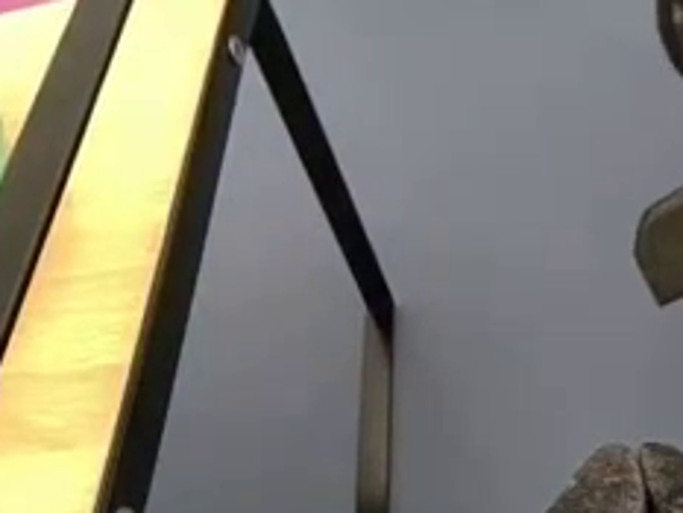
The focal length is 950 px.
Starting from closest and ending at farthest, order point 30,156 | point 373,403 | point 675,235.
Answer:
point 30,156 → point 675,235 → point 373,403

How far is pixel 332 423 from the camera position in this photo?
33.1cm

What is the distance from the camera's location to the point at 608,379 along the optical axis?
0.300m

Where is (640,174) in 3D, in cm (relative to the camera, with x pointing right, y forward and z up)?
(11.5, 35.6, 3.2)

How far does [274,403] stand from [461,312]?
2.91 inches

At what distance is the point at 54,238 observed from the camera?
203mm

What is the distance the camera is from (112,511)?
0.155 meters

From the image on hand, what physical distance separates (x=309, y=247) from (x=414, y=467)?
0.391 feet

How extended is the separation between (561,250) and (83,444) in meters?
0.221

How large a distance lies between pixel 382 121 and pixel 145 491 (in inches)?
11.52

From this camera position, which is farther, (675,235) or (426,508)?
(426,508)

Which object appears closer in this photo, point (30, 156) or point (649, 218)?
point (30, 156)

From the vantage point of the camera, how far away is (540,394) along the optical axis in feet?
1.003

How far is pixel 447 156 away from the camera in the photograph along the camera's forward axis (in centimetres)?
40.3

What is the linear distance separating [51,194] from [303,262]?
23.7 centimetres

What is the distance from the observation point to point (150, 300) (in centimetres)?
18.2

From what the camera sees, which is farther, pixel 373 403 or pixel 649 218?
pixel 373 403

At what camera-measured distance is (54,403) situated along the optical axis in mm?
171

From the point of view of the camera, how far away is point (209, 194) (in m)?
0.210

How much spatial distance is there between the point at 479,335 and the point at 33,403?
18.7 cm

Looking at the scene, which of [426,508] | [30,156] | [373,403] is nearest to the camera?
[30,156]

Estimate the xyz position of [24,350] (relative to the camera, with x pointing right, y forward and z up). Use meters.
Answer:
(-0.055, 0.183, -0.017)

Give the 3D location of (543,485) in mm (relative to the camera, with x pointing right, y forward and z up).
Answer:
(62, 283, -70)
